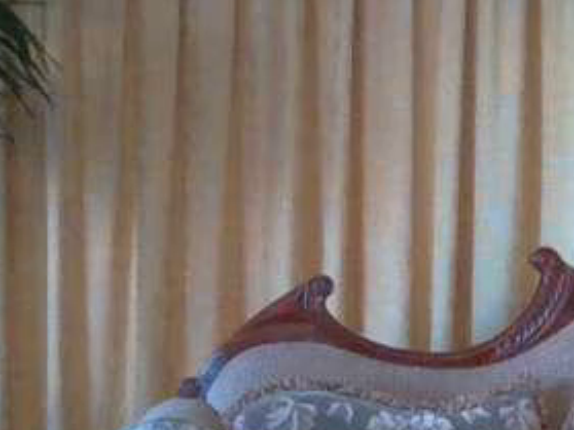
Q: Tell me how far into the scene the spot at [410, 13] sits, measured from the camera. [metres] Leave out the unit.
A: 2.527
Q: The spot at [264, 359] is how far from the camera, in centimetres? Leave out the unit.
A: 193.7
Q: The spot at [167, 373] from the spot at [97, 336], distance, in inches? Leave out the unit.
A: 9.9
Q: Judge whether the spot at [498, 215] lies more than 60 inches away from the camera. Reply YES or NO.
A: YES.
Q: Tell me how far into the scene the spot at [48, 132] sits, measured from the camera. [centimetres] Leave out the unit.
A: 260.6
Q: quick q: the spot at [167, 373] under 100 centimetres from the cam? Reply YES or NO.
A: NO.
